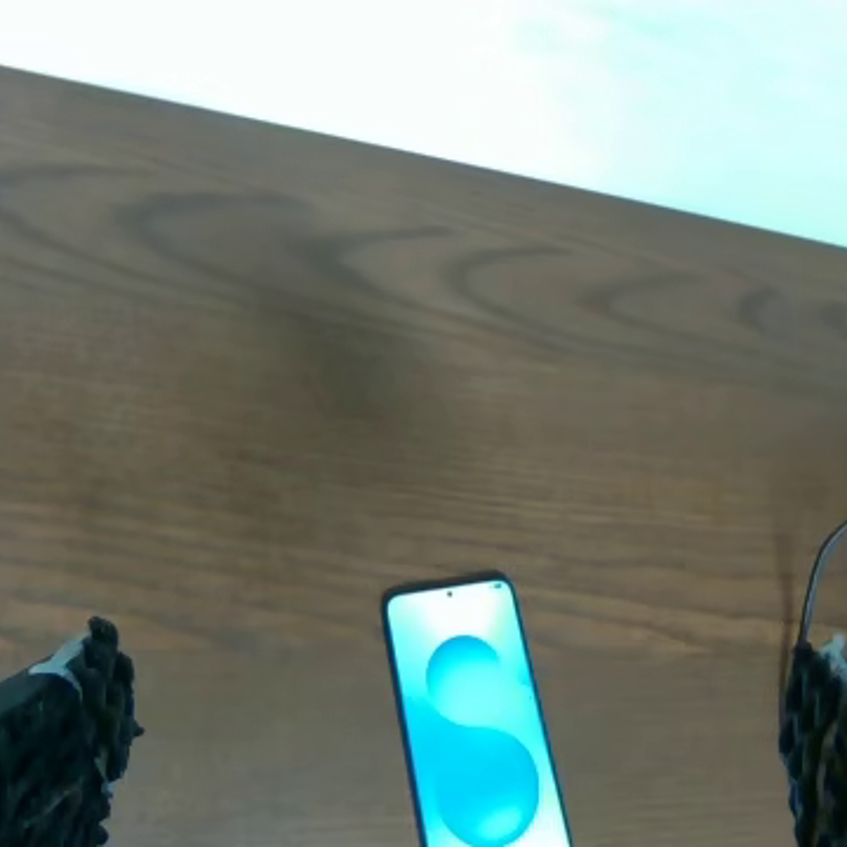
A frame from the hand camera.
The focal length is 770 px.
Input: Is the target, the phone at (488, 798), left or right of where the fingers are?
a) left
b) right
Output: b)
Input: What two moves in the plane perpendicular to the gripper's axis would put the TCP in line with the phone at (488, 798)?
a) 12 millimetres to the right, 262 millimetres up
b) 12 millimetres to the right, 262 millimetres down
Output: b)
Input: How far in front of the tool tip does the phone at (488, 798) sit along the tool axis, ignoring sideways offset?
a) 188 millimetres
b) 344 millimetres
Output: a)
